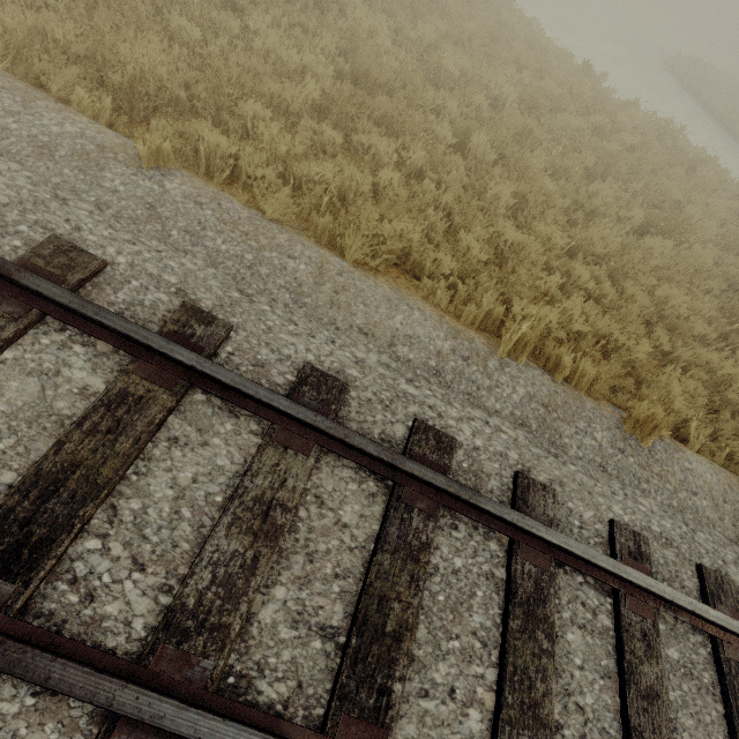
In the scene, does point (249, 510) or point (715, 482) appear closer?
point (249, 510)

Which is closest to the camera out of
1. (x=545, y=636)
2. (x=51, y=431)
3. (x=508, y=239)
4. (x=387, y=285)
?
(x=51, y=431)

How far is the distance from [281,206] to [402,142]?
332 cm

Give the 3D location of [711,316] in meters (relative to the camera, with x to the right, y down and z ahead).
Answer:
(6.16, -0.95, 6.65)

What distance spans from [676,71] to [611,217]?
27155mm

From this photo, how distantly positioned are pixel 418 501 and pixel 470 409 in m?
1.13

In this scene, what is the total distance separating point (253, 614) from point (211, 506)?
64 cm

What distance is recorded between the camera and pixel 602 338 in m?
5.29

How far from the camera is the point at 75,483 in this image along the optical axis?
200 cm

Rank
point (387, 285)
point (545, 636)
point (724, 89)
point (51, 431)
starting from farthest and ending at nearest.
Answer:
point (724, 89) > point (387, 285) > point (545, 636) > point (51, 431)

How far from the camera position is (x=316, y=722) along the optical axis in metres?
1.92

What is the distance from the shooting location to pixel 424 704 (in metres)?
2.13

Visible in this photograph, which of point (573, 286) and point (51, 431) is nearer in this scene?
point (51, 431)

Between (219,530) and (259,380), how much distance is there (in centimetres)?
103

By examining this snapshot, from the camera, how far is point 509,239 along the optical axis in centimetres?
551

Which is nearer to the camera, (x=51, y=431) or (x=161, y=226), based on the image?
(x=51, y=431)

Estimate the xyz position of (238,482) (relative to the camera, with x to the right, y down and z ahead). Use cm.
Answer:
(-83, 71, 234)

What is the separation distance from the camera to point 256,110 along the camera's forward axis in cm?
488

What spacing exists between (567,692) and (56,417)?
3662 mm

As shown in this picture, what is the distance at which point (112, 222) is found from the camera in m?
3.01

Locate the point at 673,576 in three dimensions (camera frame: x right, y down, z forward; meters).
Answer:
(2.66, 1.81, 3.22)

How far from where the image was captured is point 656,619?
2.89 metres

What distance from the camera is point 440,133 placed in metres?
6.46
